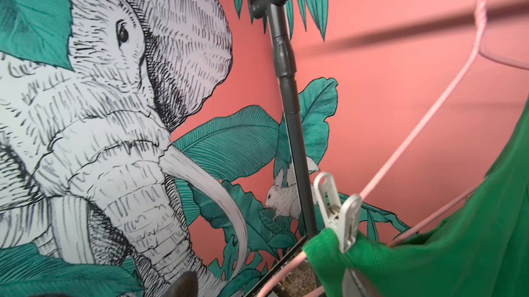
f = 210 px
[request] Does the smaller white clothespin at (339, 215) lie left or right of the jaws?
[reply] right
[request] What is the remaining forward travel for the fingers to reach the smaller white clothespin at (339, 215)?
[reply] 3.2 centimetres
